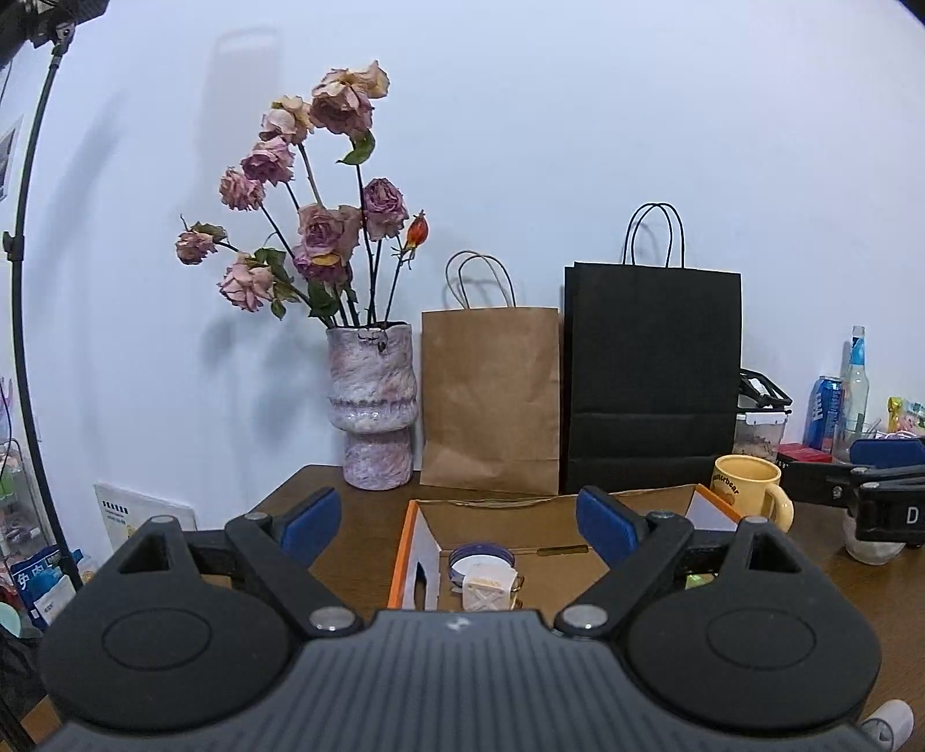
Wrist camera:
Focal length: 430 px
Hey, how wide's the purple vase, in cm? Leave out the unit. Answer: 12.5
Estimate how far from the lens the black bag at (650, 338) is. I need it in cm. Leave out the unit. Answer: 52.7
Say which is more distant from the camera: the purple vase or the shallow cardboard box. Answer: purple vase
